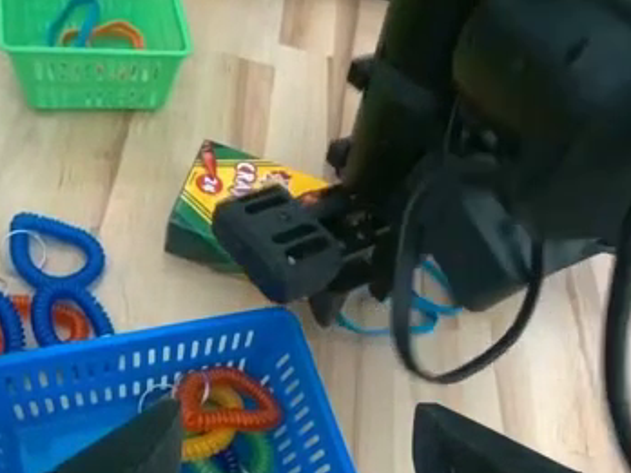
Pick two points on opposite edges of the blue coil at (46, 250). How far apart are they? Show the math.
True size ≈ 4.8 cm
Opposite edges: (11, 250), (102, 250)
Size in the image = 102 - 11 = 91 px
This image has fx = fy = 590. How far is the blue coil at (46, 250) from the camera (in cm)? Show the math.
Depth = focal length * true size / size in the image = 590 * 4.8 / 91 = 31.1 cm
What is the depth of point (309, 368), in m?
0.272
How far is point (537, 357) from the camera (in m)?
0.377
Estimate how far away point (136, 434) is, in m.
0.088
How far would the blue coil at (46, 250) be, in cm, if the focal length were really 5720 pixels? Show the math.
Depth = focal length * true size / size in the image = 5720 * 4.8 / 91 = 301.7 cm
